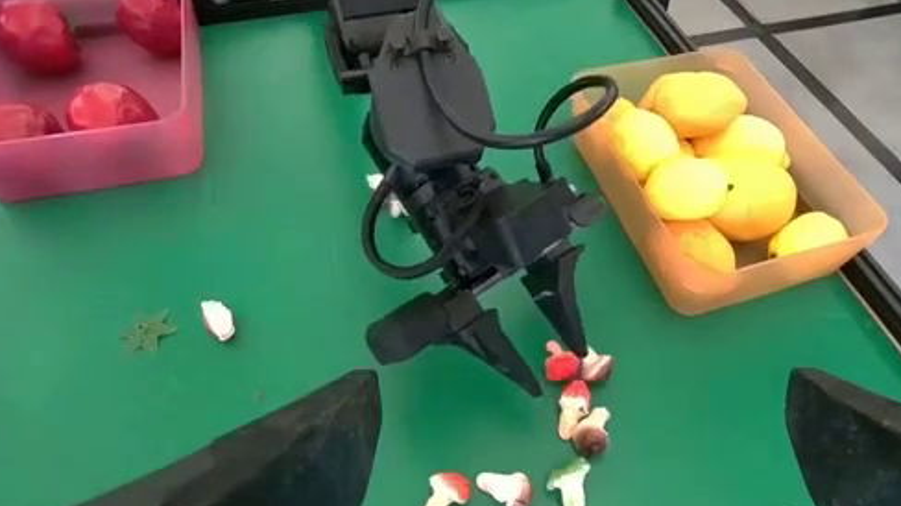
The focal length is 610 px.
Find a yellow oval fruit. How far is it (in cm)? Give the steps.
Position in the image: (685, 187)
Edge pixels: (645, 189), (726, 189)
Size in the image = 726 - 645 = 81 px
Real size: about 6.2 cm
Distance from the camera = focal length * real size / size in the image = 610 * 6.2 / 81 = 46.7 cm
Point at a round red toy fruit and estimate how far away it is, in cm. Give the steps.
Position in the image: (148, 10)
Edge pixels: (117, 18), (180, 18)
Size in the image = 180 - 117 = 63 px
Real size: about 6.4 cm
Distance from the camera = focal length * real size / size in the image = 610 * 6.4 / 63 = 62.0 cm
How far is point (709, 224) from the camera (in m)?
0.49
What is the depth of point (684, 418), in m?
0.45
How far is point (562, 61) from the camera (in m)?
0.69
